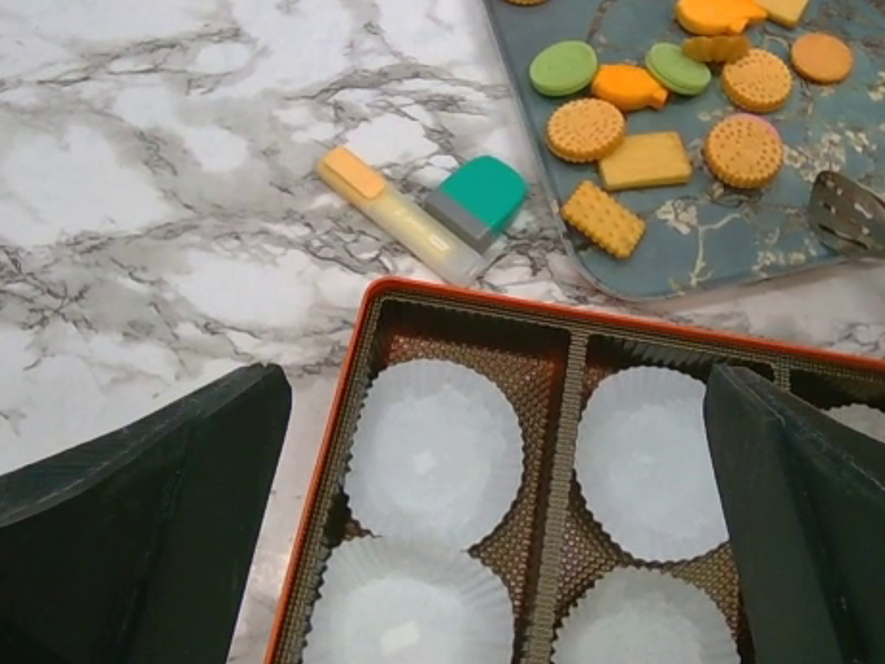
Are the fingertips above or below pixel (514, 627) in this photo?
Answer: above
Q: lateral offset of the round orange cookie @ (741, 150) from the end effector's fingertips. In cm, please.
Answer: 13.9 cm to the right
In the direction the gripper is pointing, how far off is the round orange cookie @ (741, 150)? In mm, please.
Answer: 283 mm
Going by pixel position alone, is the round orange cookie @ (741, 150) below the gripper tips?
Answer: no
